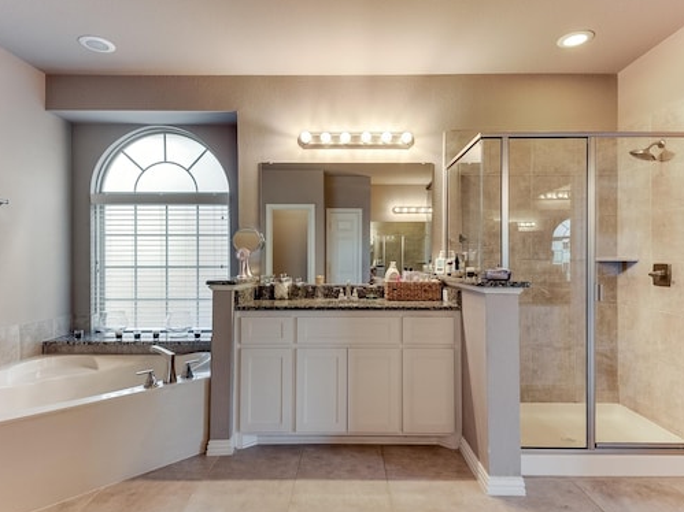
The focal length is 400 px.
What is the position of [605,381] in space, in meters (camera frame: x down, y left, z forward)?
(0.83, -1.74, 2.64)

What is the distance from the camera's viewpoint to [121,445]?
198cm

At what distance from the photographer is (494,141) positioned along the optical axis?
99.5 inches

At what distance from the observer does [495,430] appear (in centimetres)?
192

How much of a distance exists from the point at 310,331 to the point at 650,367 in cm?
221

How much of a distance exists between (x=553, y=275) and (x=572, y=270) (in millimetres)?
125

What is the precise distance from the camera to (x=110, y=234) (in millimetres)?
3287

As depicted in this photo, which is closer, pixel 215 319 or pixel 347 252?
pixel 215 319

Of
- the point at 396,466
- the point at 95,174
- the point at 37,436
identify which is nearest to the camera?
the point at 37,436

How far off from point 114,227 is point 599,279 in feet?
12.2

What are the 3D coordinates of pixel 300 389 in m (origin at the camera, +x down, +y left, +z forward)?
(0.78, 0.24, 2.33)

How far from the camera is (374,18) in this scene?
7.28 ft

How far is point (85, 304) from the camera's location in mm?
3214

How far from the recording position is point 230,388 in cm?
229

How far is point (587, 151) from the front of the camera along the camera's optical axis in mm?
2345

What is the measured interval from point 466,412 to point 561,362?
928 mm

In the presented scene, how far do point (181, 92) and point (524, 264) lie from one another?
9.05ft

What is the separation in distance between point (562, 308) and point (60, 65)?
12.7 ft

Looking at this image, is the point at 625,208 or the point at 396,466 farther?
the point at 625,208

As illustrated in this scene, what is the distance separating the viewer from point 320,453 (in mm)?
2269

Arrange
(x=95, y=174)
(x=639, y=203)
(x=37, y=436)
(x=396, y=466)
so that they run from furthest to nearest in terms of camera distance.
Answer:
1. (x=95, y=174)
2. (x=639, y=203)
3. (x=396, y=466)
4. (x=37, y=436)

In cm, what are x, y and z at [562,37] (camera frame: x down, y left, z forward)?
(-131, -132, 242)

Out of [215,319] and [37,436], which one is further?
[215,319]
